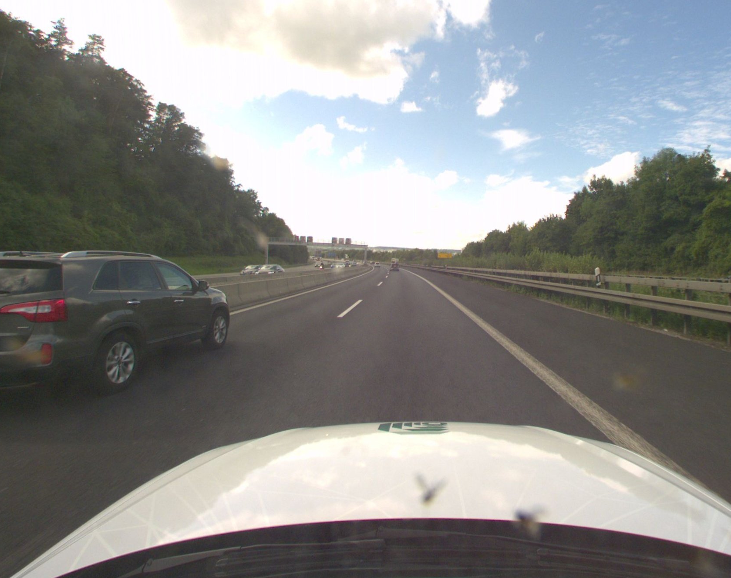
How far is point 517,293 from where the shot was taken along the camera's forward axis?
21.0 metres

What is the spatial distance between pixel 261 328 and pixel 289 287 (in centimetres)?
1404

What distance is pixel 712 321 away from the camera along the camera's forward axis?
334 inches

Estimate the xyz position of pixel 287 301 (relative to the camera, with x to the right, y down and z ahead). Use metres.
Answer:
(-3.13, 0.50, 18.09)

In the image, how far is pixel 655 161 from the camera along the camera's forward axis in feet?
141

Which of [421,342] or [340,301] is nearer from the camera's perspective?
[421,342]

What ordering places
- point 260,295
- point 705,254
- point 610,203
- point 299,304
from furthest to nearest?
point 610,203, point 705,254, point 260,295, point 299,304

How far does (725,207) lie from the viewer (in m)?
32.9

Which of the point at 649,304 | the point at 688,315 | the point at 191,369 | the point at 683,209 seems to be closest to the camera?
the point at 191,369

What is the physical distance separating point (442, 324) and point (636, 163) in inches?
1947

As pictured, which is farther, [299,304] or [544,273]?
[544,273]

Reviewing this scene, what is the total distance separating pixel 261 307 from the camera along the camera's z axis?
15791 millimetres

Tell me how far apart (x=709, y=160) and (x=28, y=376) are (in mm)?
50919

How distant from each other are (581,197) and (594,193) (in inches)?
99.2

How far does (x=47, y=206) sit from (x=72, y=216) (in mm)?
11445

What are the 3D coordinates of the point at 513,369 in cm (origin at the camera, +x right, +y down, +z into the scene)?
(216, 114, 601)

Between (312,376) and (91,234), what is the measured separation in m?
68.8

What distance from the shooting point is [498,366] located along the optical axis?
6066mm

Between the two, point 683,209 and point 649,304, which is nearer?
point 649,304

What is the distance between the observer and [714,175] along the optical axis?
121ft

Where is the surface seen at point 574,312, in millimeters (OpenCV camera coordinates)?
(6338, 698, 12203)

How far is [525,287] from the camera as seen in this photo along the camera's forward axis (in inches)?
854

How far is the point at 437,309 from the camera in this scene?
1408 cm
